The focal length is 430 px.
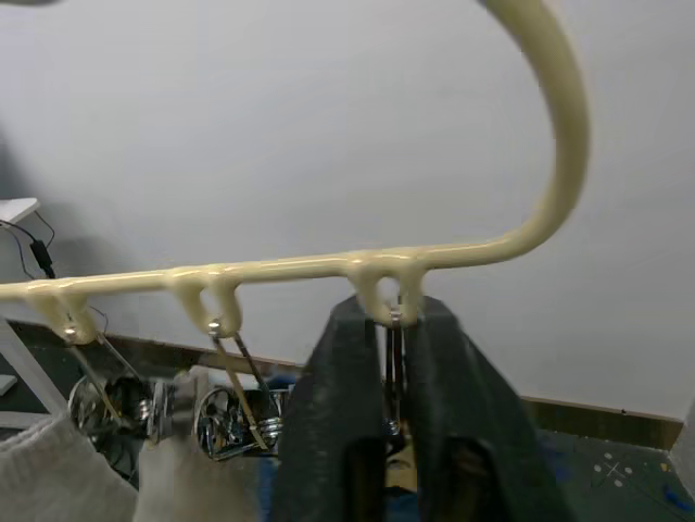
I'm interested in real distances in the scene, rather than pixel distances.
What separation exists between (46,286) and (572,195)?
0.399 ft

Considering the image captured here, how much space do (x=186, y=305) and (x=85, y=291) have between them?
0.029m

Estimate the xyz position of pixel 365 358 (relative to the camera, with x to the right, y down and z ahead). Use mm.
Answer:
(3, 16, 71)

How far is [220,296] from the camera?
0.095 m

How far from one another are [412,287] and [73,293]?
0.085 metres

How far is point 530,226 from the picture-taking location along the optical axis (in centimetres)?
7.9

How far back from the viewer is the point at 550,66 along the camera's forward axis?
0.069 m

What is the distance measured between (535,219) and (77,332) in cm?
11.1

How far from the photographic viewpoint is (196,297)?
0.098 m

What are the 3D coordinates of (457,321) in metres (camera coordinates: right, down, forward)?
(0.021, 0.012, 0.082)

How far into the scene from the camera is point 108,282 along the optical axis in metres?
0.108

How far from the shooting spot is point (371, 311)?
0.086 meters

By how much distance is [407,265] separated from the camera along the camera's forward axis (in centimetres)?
8.1

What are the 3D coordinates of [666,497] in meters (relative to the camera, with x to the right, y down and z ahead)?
(0.616, 0.460, 0.819)

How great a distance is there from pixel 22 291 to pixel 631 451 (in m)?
1.110

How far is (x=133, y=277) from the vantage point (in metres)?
0.101

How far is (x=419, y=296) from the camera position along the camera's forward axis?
0.085 m

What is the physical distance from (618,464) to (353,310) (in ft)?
3.439
